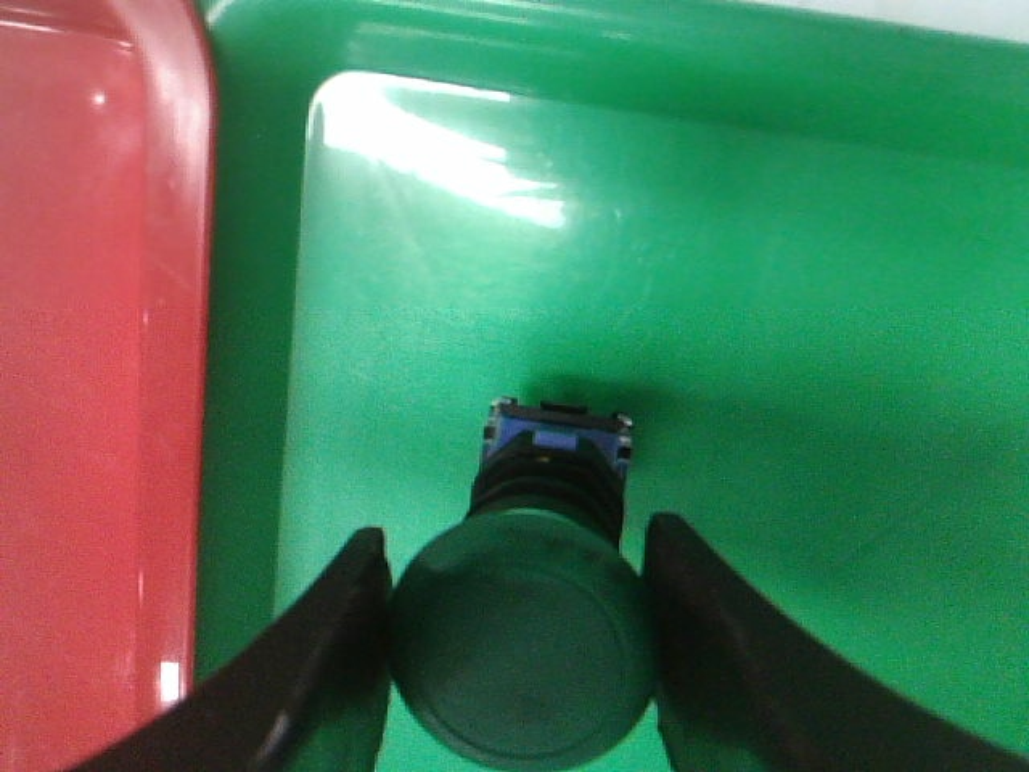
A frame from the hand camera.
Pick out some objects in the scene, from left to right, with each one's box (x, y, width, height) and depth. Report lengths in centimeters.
1. red plastic tray: [0, 0, 212, 772]; 18.4 cm
2. green plastic tray: [198, 0, 831, 753]; 17.8 cm

